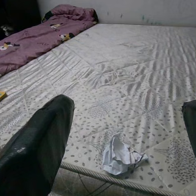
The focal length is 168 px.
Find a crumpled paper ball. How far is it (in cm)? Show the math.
Pixel: (121, 156)
Edge pixels: (104, 148), (133, 168)
Apparent size = sqrt((133 - 104)**2 + (168 - 148)**2) = 35 px
Actual size ~ 7.0 cm
Distance = focal length * actual size / apparent size = 168 * 7.0 / 35 = 33.6 cm
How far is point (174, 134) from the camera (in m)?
0.398
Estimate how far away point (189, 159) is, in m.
0.340
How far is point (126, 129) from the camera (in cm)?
41.5
